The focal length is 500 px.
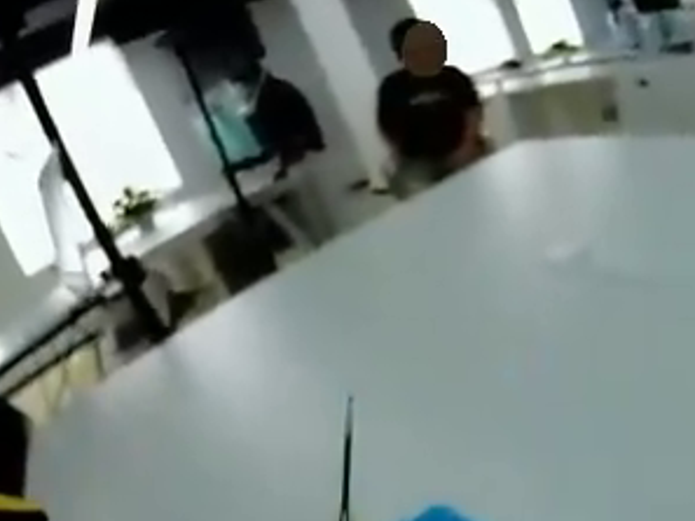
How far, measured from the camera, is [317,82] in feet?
14.022

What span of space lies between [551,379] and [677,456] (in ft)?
0.379

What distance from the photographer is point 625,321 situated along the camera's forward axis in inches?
13.54

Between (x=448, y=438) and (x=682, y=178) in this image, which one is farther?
(x=682, y=178)

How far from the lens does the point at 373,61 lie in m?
3.482

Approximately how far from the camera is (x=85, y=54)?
3.495 metres

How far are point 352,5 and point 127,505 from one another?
367.1cm

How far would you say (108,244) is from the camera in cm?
84.5

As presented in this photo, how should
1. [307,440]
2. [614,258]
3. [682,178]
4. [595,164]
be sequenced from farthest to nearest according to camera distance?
[595,164] > [682,178] > [614,258] > [307,440]

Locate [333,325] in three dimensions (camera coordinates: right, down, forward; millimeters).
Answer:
(-15, 72, 538)

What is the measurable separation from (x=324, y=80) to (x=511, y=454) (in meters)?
4.406

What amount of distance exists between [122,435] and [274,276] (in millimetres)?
381

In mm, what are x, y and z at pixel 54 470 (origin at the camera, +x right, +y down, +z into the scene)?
(-334, 227, 453)

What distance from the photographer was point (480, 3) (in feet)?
15.768

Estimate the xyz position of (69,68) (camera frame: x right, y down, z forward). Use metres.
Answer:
(-2.265, -1.697, 3.453)

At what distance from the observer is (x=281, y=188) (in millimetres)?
2150

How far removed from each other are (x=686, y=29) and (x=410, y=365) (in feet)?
16.859

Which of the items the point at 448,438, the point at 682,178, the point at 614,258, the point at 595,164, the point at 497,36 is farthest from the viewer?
the point at 497,36

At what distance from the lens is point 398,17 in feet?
11.678

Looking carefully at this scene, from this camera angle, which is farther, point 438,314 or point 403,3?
point 403,3

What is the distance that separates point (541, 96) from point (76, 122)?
3464 mm

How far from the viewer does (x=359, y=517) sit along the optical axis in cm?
26.5

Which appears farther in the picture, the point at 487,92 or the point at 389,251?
the point at 487,92
